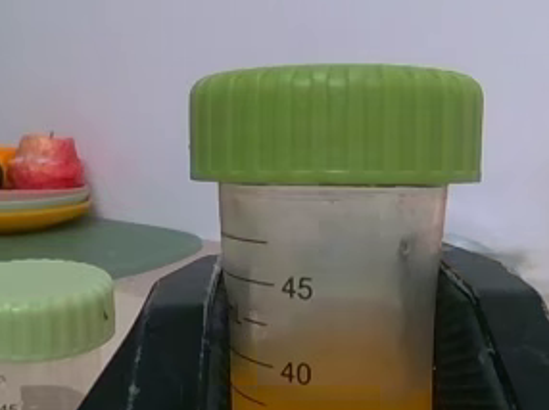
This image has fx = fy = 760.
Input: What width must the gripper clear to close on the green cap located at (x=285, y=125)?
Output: Around 1.2 cm across.
